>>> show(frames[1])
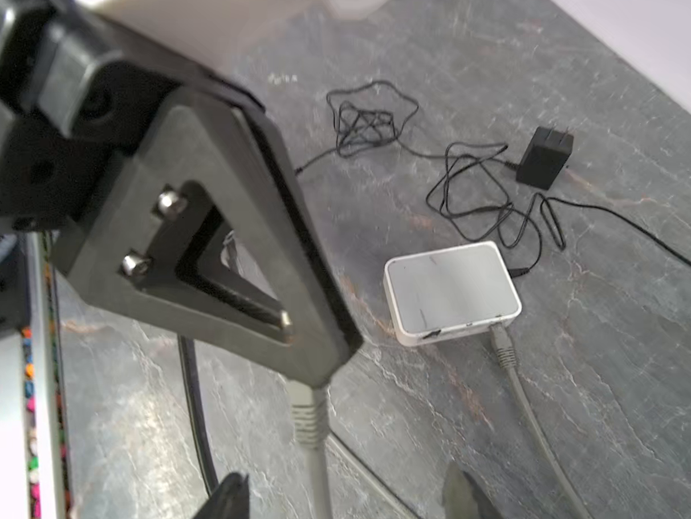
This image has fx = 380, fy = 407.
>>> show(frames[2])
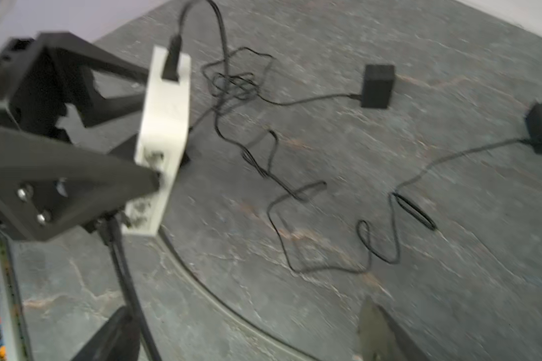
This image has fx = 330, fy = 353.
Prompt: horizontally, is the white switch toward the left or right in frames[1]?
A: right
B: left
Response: A

